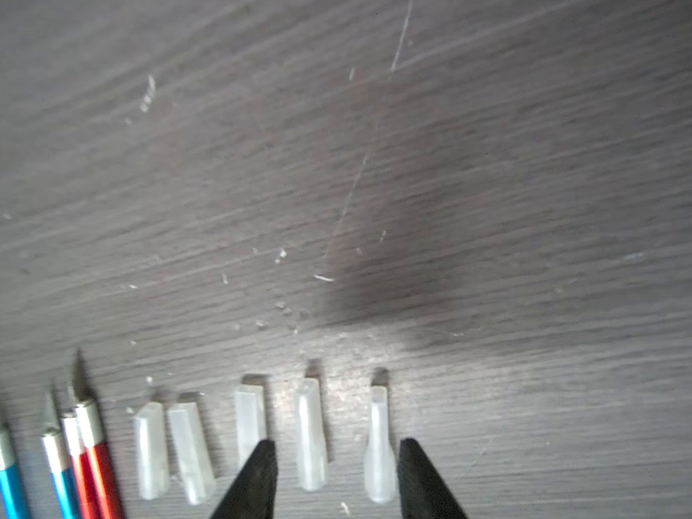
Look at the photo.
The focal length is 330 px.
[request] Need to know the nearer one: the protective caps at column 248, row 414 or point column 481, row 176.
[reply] Point column 481, row 176
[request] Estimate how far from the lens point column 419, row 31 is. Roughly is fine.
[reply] 0.10 m
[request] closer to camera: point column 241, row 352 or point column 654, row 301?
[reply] Point column 654, row 301
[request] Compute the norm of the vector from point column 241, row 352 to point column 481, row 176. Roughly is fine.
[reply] 0.11 m
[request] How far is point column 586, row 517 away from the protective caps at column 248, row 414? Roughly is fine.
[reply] 0.14 m
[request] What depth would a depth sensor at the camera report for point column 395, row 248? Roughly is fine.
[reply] 0.12 m
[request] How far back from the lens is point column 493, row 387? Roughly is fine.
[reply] 0.12 m
